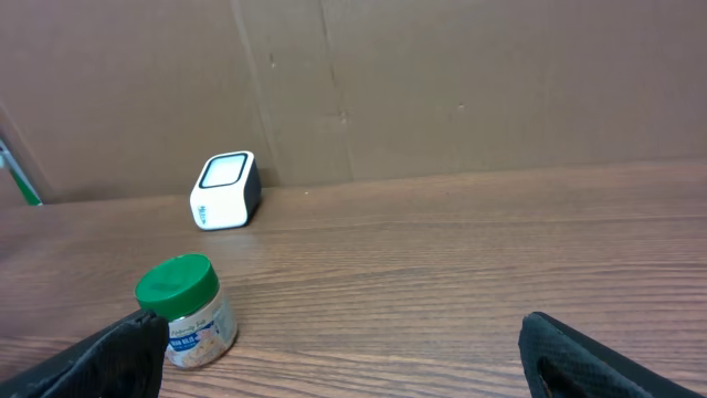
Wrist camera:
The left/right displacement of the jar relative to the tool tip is 14.4 centimetres left.
